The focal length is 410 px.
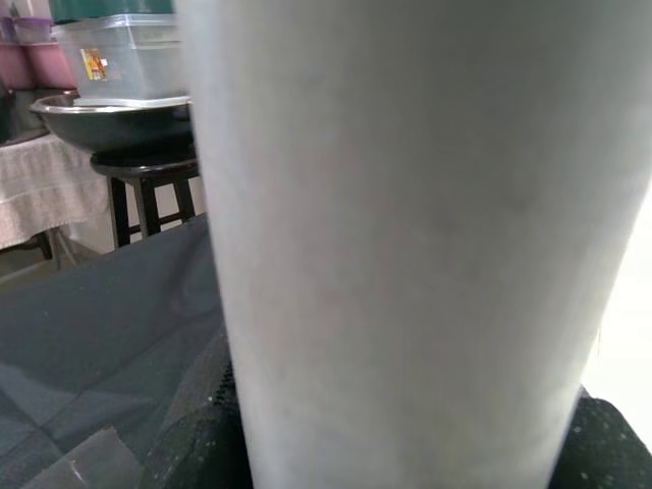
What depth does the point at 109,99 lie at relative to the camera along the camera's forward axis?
752mm

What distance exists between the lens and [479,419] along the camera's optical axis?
54 millimetres

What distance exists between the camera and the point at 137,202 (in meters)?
0.78

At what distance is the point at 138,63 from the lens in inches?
26.57

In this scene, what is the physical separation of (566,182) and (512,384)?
26 mm

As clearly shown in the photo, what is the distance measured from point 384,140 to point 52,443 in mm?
285

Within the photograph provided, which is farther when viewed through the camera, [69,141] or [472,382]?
[69,141]

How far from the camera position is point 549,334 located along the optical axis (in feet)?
0.17

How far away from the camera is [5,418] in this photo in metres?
0.26

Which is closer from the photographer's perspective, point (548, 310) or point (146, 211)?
point (548, 310)

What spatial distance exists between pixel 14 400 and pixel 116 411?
0.247 feet

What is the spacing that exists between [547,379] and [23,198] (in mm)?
1021

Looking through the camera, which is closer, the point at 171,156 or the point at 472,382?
the point at 472,382

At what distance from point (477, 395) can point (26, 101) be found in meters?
1.09

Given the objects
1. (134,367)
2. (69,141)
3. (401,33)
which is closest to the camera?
(401,33)

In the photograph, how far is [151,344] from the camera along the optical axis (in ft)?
1.02

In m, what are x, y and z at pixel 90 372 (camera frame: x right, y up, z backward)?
(-0.167, -0.092, -0.289)

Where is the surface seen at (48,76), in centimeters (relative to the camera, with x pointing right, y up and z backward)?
(-58.5, 34.5, -86.0)

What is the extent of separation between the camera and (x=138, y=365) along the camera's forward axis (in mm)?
292

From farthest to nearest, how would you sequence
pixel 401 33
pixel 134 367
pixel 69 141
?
pixel 69 141 → pixel 134 367 → pixel 401 33

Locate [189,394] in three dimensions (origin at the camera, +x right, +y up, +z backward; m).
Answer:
(-0.022, -0.024, -0.065)

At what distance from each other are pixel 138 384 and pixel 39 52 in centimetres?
87.8

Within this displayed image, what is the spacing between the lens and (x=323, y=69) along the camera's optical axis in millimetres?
39
